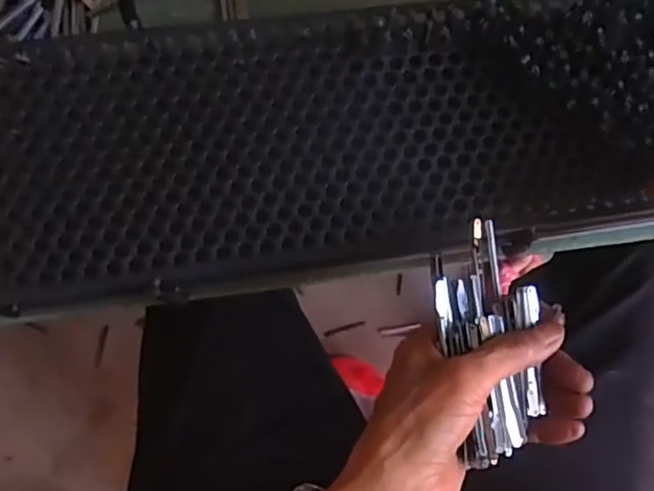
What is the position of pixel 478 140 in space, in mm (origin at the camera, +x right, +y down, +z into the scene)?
(91, -61, 368)

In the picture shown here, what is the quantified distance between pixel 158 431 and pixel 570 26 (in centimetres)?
39.8

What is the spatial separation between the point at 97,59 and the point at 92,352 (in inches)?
28.33

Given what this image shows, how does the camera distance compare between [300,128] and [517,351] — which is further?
[300,128]

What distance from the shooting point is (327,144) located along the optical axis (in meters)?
0.371

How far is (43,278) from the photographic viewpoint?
0.376m

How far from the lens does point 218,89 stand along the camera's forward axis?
1.269 feet

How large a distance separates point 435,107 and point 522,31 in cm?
6.4

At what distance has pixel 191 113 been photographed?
1.269 feet

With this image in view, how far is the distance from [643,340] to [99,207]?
40.3 centimetres

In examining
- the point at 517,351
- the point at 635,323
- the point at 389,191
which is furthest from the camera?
the point at 635,323

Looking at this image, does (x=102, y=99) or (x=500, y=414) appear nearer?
(x=500, y=414)

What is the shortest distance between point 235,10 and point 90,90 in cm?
12.2

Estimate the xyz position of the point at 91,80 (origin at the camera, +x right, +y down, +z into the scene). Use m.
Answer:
(-0.131, -0.092, 0.392)

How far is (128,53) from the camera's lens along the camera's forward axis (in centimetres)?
39.1

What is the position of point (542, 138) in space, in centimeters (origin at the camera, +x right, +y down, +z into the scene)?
(12.9, -6.3, 36.7)

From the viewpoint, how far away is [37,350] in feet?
3.359

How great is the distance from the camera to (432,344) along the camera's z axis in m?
0.316

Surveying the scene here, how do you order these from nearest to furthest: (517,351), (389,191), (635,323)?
(517,351) < (389,191) < (635,323)

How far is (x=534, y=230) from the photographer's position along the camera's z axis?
35.6 centimetres

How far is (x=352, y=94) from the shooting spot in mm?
375

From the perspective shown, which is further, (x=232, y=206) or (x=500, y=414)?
(x=232, y=206)

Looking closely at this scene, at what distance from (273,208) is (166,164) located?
0.067 metres
